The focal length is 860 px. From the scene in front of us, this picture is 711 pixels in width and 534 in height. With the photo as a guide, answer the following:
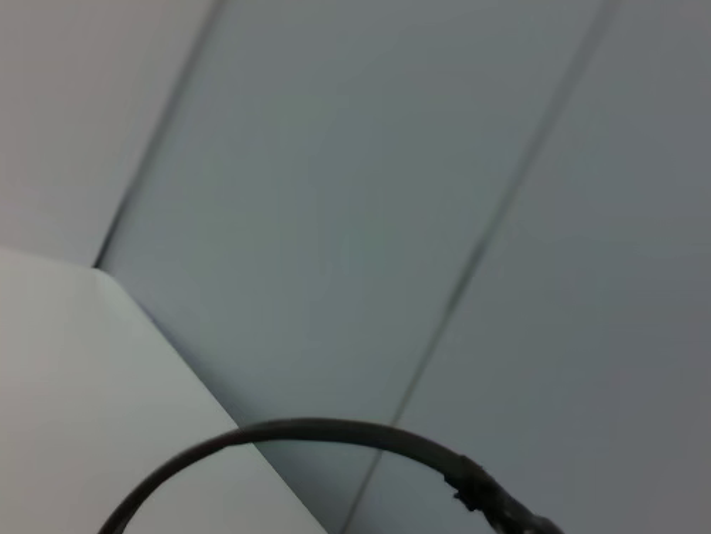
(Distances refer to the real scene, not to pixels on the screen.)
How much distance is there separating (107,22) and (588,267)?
0.472 m

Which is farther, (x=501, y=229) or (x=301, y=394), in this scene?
(x=301, y=394)

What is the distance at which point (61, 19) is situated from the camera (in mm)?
696

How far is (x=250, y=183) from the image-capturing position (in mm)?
673

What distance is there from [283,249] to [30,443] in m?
0.229

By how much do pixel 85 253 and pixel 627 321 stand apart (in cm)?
53.8

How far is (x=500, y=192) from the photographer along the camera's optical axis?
0.500 m

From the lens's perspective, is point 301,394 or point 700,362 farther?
point 301,394

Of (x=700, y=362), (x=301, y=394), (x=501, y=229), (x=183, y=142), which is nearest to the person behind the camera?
(x=700, y=362)

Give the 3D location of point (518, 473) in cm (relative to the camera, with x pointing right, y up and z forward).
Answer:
(8.6, -10.8, 45.6)

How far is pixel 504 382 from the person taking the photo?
1.550 ft

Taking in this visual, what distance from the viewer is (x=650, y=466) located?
0.404 meters

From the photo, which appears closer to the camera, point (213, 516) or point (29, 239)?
point (213, 516)

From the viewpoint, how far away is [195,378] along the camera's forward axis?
0.661m

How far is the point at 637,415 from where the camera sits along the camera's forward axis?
0.412m

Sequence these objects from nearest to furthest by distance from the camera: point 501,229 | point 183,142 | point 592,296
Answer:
point 592,296 → point 501,229 → point 183,142

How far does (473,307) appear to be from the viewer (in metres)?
0.499

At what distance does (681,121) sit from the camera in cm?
42.4

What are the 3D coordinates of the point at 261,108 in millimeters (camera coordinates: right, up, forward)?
(-74, 126, 679)

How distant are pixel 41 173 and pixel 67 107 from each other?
0.206 ft

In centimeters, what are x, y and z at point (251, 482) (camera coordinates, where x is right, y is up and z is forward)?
(-6.5, -13.5, 54.2)

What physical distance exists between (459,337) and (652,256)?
12.5 cm

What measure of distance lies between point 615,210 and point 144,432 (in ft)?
1.030
